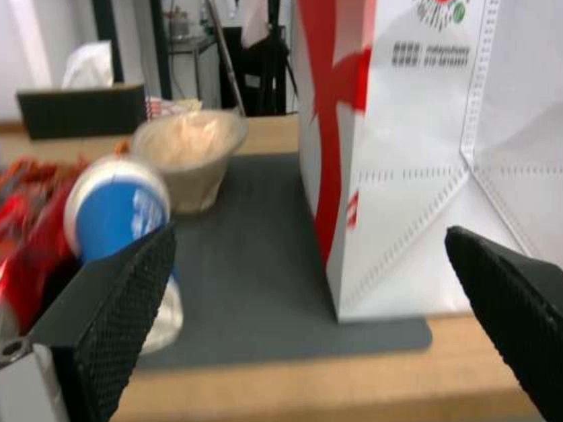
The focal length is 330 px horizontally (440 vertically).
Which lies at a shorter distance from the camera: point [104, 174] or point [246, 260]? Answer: point [104, 174]
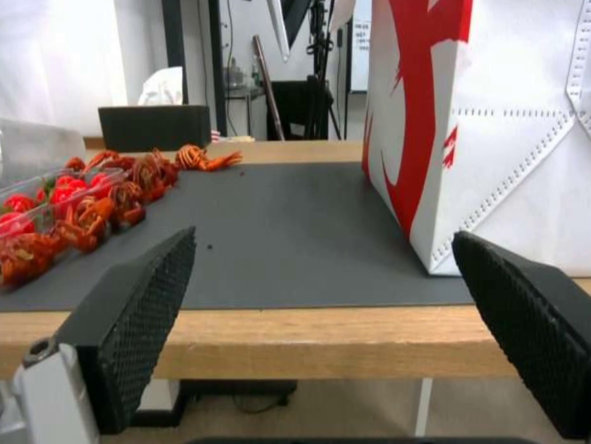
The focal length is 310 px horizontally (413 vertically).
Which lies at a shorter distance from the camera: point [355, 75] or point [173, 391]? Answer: point [173, 391]
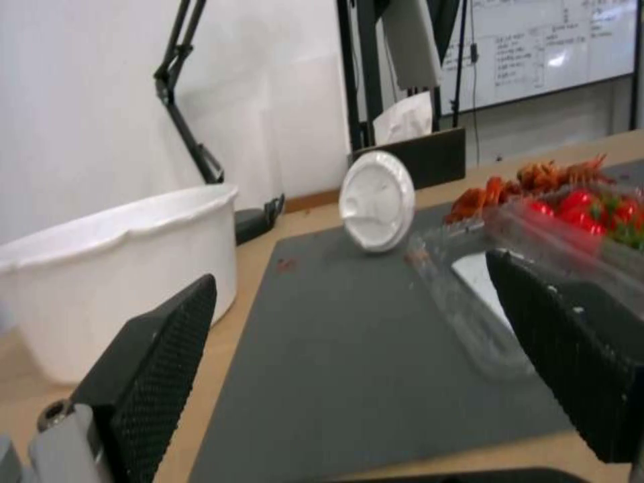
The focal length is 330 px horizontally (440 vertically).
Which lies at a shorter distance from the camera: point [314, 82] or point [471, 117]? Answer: point [314, 82]
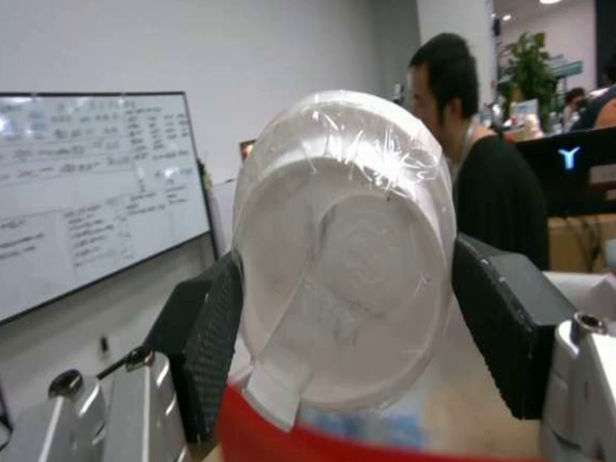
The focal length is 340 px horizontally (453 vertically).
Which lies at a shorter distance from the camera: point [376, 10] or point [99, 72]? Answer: point [99, 72]
